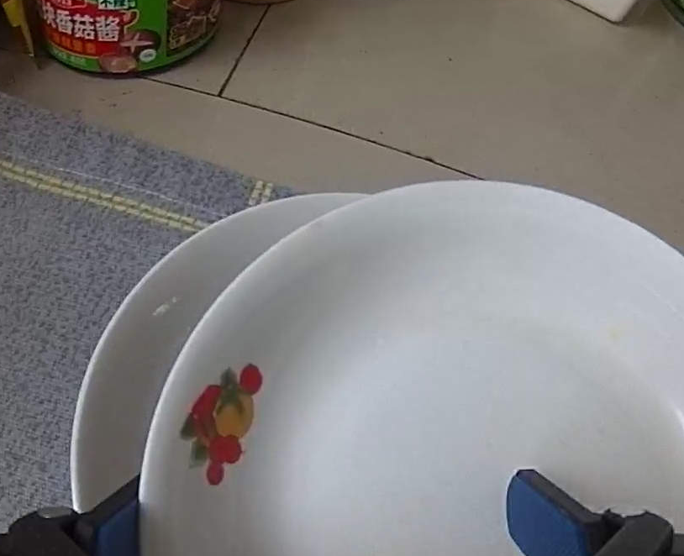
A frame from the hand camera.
Tell me if the counter @ (436, 102) is nearer to the camera than 700 millimetres. (Use "none" if it's out of view.)
yes

What's the depth to the fruit motif? (Unit: mm)
(Use "none" if it's out of view.)
137

